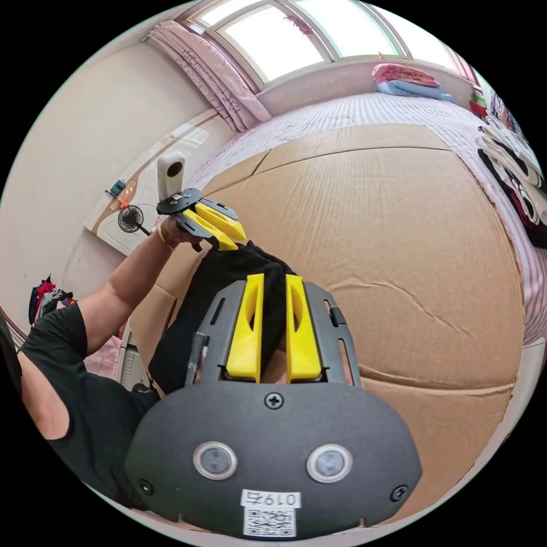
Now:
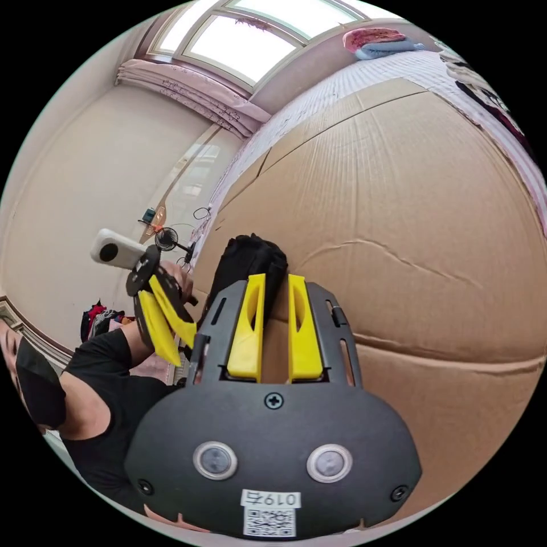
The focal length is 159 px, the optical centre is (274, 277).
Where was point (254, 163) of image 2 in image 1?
[247, 161]
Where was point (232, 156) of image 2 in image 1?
[219, 147]
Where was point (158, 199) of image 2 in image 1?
[132, 172]
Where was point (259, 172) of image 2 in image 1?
[254, 172]
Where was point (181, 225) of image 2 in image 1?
[148, 207]
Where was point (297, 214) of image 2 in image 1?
[312, 234]
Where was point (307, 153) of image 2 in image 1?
[321, 169]
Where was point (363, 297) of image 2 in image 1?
[391, 340]
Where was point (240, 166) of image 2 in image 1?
[227, 159]
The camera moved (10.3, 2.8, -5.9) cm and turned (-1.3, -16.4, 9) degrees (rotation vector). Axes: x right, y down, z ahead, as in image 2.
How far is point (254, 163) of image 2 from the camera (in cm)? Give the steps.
In image 1: (247, 161)
Lens distortion: too large to triangulate
Estimated depth ≈ 97.6 cm
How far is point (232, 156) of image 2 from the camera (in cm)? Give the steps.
In image 1: (219, 147)
Lens distortion: too large to triangulate
Estimated depth ≈ 223.1 cm
